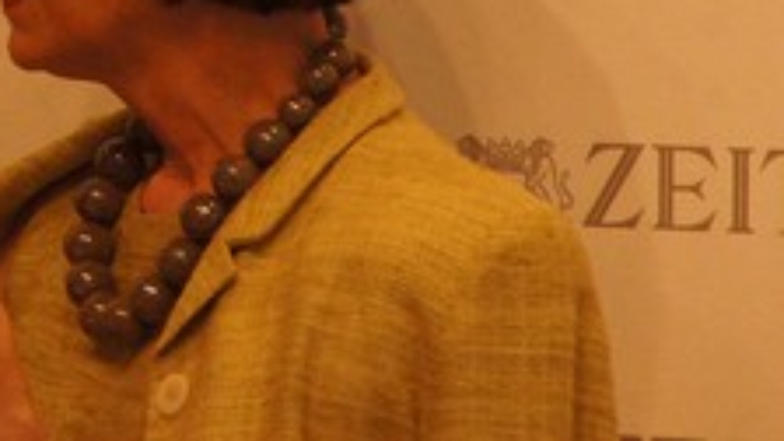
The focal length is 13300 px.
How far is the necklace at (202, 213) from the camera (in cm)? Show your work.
Edge pixels: (334, 9), (84, 334)
Actual span ≈ 21.8 cm
Apparent span = √((334 − 84)² + (334 − 9)²) = 410 px
Distance from the camera = focal length × actual span ÷ apparent span = 13300 × 21.8 ÷ 410 = 707.2 cm
